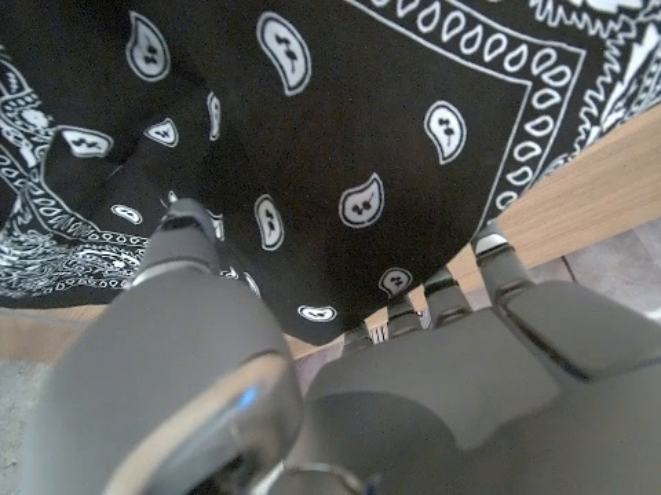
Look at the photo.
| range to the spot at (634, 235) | 31.4 cm. |
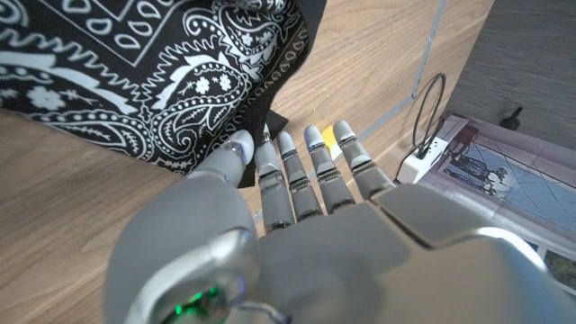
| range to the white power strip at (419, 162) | 53.2 cm. |
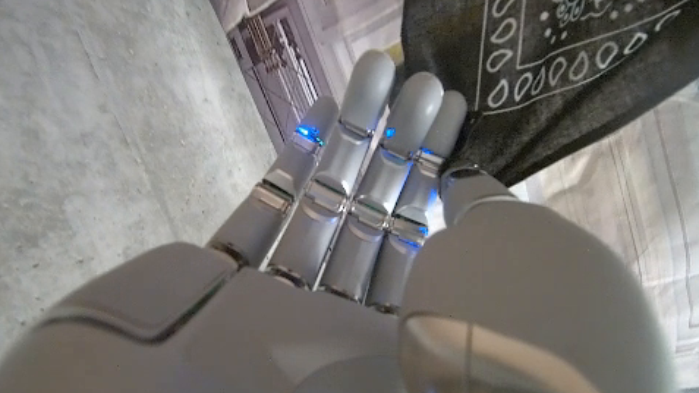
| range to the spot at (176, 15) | 56.7 cm. |
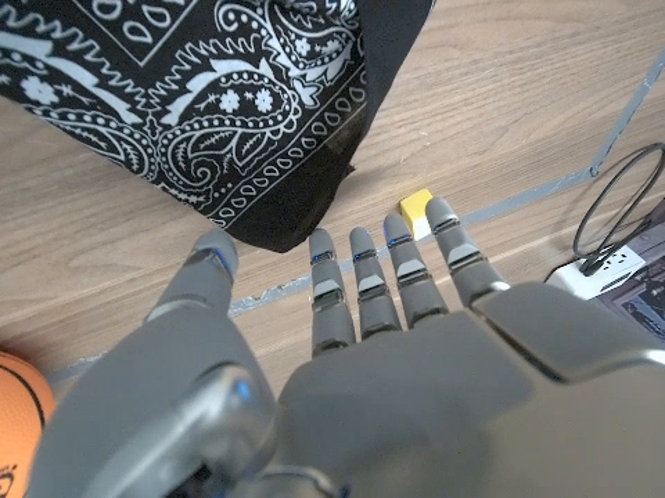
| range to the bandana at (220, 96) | 16.2 cm. |
